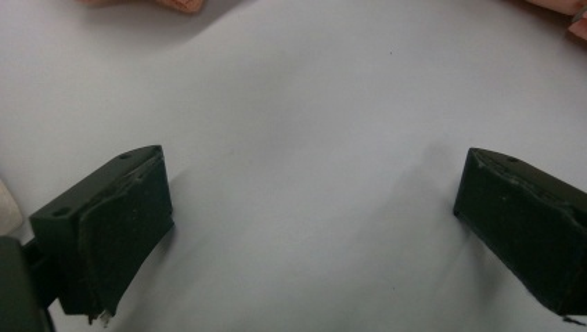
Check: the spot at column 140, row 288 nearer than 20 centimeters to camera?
yes
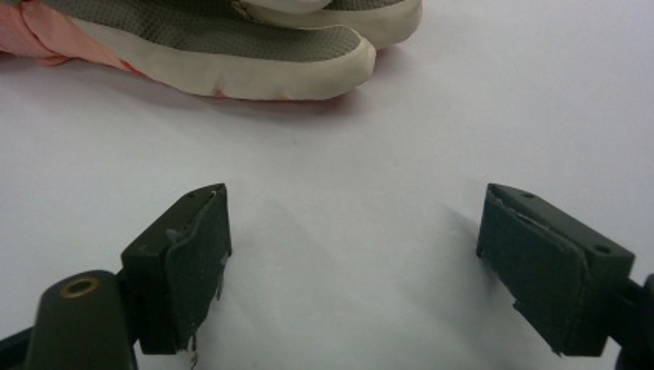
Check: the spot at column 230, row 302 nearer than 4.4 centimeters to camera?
no
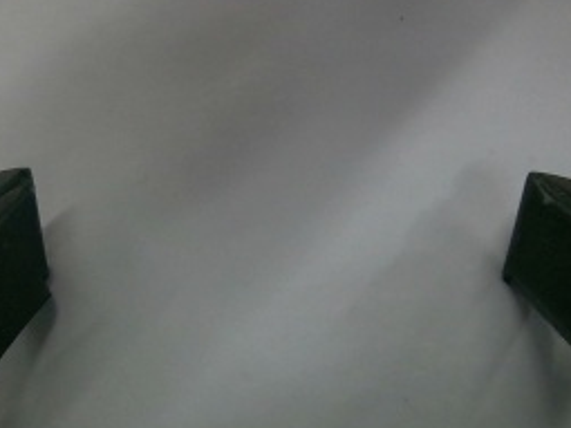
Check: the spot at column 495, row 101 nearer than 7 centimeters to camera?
no
